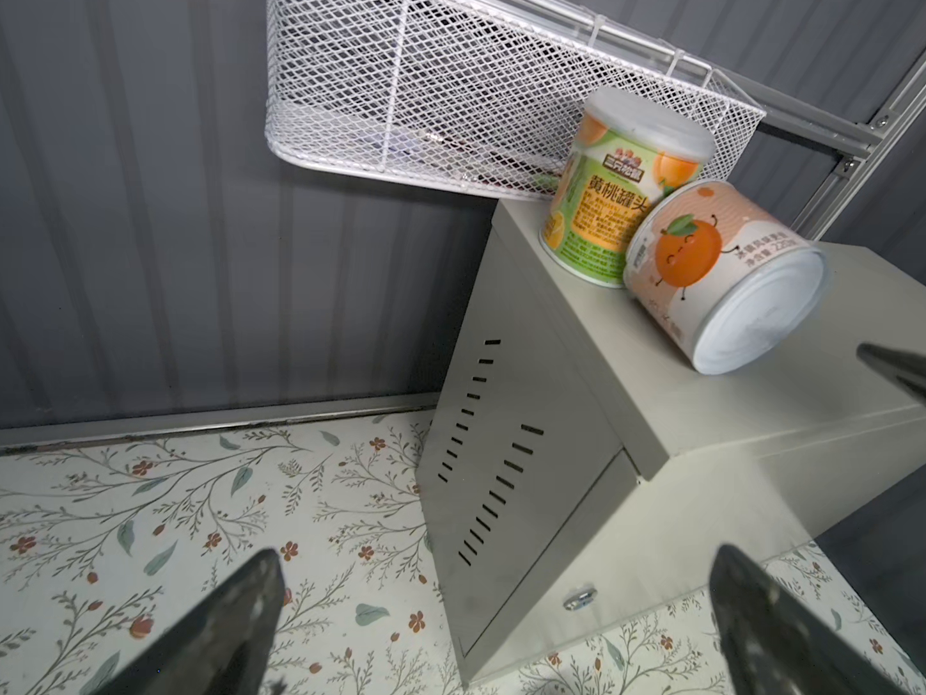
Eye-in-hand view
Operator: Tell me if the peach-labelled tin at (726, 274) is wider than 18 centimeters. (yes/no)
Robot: no
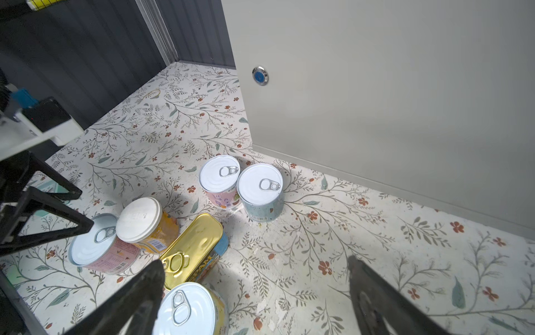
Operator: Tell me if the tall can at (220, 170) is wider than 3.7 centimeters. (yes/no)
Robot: yes
